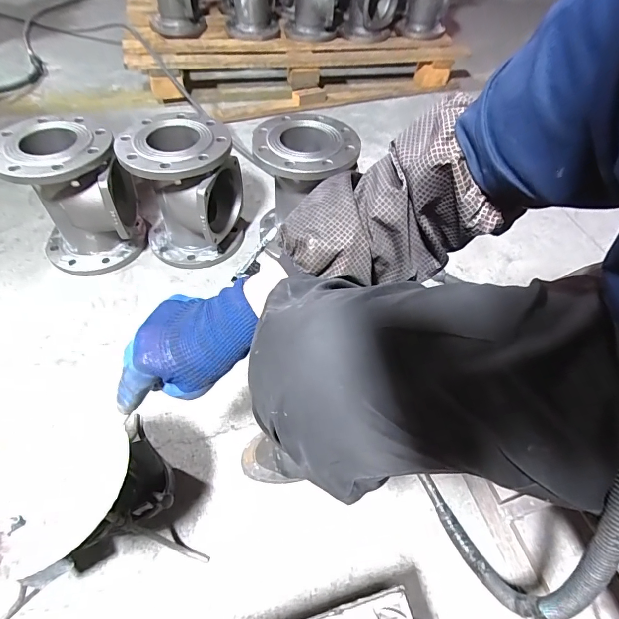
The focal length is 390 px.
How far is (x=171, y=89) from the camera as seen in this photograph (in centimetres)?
126.6

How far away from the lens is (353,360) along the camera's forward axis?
0.699 ft

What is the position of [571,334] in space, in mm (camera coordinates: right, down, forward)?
(177, 17, 264)

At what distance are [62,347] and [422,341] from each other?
28.73 inches

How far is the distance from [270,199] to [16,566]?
0.91 meters

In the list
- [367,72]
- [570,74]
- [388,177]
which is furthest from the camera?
[367,72]

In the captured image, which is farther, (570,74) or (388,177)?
(388,177)

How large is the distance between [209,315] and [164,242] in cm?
63.7

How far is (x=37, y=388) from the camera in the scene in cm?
68.0

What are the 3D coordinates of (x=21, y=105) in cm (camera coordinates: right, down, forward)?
(-89.4, -63.1, 121.0)

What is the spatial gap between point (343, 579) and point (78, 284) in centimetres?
73.6

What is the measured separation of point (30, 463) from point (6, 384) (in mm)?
413

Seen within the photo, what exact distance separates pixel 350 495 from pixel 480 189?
22.4cm

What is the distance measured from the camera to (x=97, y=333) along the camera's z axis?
0.75 m

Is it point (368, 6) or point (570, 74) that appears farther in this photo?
point (368, 6)

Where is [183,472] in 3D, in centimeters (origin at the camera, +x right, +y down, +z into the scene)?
(-19.3, 25.1, 59.5)

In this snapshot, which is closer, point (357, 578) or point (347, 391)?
point (347, 391)

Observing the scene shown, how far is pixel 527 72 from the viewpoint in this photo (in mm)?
211

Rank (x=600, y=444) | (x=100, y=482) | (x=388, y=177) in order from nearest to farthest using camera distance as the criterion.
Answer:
(x=600, y=444) → (x=388, y=177) → (x=100, y=482)

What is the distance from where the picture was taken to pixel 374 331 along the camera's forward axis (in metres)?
0.22

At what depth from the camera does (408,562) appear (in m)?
0.54

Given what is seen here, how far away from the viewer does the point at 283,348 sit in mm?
221

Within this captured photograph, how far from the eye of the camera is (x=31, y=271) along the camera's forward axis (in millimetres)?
836
